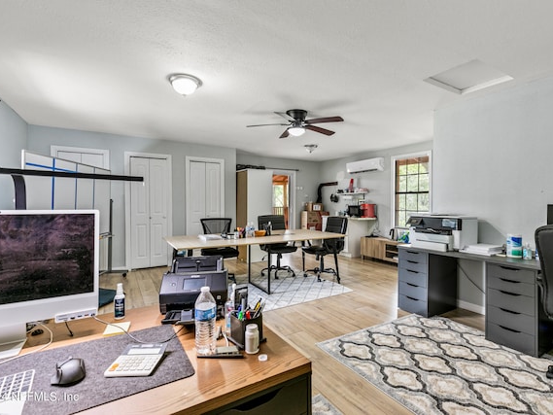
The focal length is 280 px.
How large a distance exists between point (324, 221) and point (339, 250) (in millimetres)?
2467

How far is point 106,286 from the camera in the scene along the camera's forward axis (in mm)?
4339

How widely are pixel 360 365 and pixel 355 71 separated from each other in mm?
2483

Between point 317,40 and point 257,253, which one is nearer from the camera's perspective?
point 317,40

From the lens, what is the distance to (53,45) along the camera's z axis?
7.24 ft

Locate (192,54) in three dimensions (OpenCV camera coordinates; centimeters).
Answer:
(-68, -124, 231)

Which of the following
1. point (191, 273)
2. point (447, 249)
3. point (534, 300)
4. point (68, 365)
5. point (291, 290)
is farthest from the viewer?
point (291, 290)

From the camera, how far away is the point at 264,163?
7145 millimetres

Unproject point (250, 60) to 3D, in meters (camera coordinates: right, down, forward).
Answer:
(-0.22, -1.24, 2.40)

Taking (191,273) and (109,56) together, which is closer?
(191,273)

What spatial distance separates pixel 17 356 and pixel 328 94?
3.13m

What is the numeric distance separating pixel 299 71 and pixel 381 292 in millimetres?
3049

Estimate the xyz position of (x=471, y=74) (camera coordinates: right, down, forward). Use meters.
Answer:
(1.93, -1.32, 2.75)

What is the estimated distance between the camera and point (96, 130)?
4810 mm

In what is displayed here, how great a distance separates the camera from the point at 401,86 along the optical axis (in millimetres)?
2881

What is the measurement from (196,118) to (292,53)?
2152mm

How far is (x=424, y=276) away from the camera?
3072 mm

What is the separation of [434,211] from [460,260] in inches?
26.4

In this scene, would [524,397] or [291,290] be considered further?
[291,290]

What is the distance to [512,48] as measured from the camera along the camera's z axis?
214cm

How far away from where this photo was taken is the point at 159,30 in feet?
6.56

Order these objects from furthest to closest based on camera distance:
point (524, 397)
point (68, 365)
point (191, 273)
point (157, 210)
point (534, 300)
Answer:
1. point (157, 210)
2. point (534, 300)
3. point (524, 397)
4. point (191, 273)
5. point (68, 365)

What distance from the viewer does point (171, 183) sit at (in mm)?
5533
